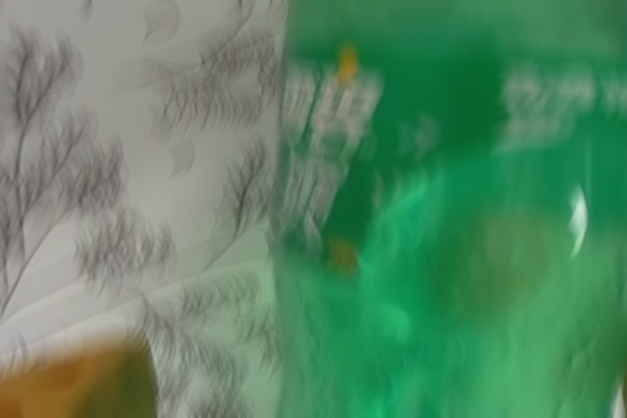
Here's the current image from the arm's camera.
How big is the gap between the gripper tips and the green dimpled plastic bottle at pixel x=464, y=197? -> 3.2cm
